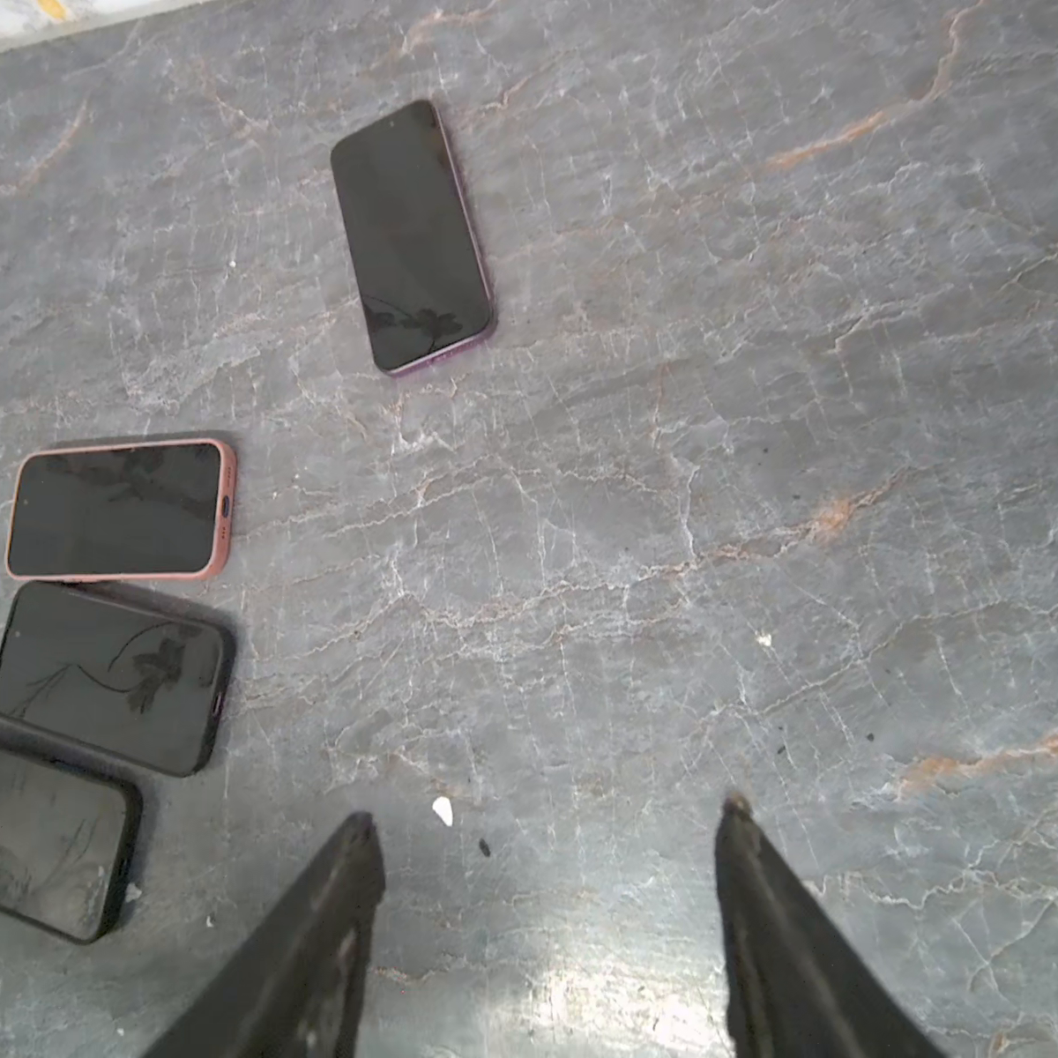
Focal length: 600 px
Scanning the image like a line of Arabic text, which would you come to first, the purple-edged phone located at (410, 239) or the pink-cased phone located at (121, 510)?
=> the purple-edged phone
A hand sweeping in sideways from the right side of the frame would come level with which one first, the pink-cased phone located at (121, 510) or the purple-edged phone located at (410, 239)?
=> the purple-edged phone
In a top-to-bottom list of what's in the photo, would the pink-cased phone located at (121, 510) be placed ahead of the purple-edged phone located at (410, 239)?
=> no
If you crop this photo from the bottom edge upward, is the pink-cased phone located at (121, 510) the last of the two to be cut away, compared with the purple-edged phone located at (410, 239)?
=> no
